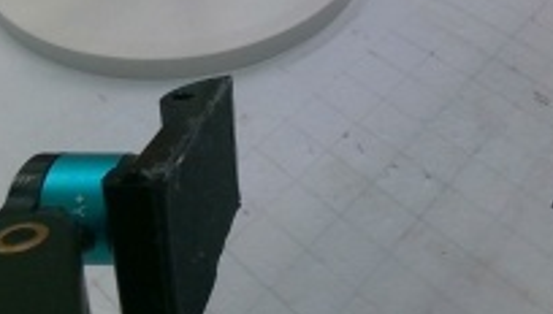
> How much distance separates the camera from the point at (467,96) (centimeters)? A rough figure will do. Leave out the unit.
26
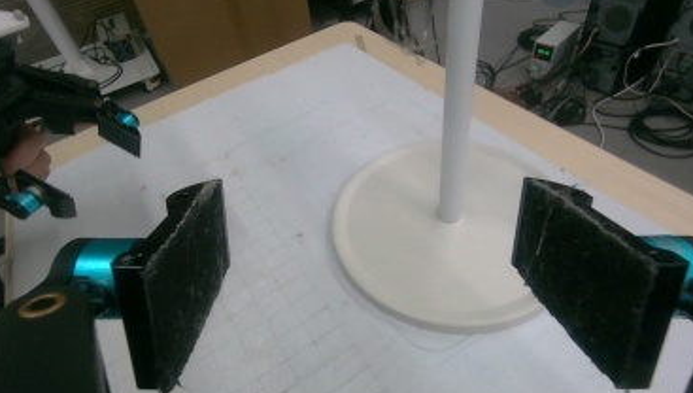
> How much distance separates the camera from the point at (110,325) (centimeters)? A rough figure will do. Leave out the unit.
34
